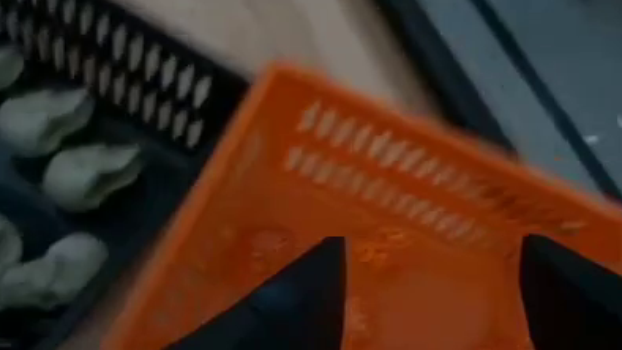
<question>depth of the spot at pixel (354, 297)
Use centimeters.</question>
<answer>20.8</answer>
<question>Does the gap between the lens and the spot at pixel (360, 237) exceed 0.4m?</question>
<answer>no</answer>
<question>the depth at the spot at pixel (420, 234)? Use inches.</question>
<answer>8.8</answer>
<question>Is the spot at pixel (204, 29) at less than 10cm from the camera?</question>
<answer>no</answer>
